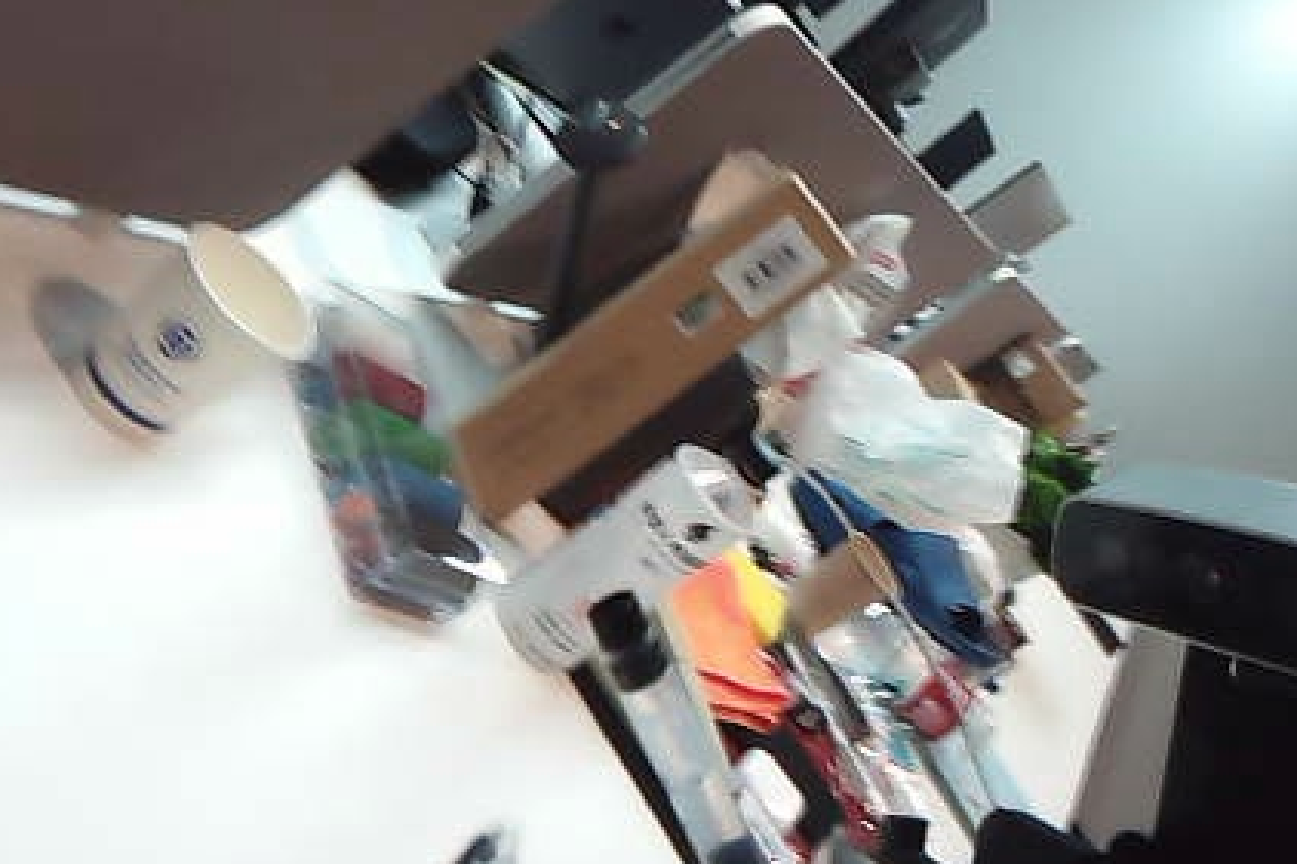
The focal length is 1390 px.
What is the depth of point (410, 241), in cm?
110.6
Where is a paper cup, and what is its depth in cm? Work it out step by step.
Pixel: (213, 315)
Opposite edges: (114, 426), (273, 268)
Apparent size = √((273 − 114)² + (426 − 268)²) = 224 px
Physical size ≈ 10.0 cm
Depth = focal length × physical size ÷ apparent size = 1390 × 10.0 ÷ 224 = 62.1 cm
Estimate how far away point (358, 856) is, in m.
0.601
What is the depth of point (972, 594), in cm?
148.4
